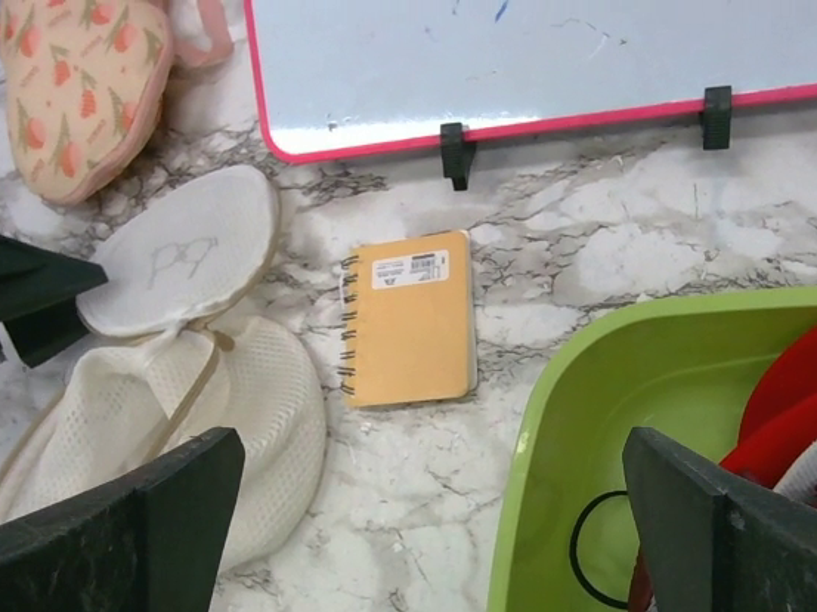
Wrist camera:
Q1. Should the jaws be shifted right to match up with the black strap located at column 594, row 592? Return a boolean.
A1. True

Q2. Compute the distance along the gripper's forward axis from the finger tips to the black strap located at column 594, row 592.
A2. 2.7 cm along the approach axis.

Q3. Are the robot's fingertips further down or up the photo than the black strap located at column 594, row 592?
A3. The robot's fingertips are further up in the photo.

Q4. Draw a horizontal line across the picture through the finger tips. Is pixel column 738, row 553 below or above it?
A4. Pixel column 738, row 553 appears below the finger tips in the picture.

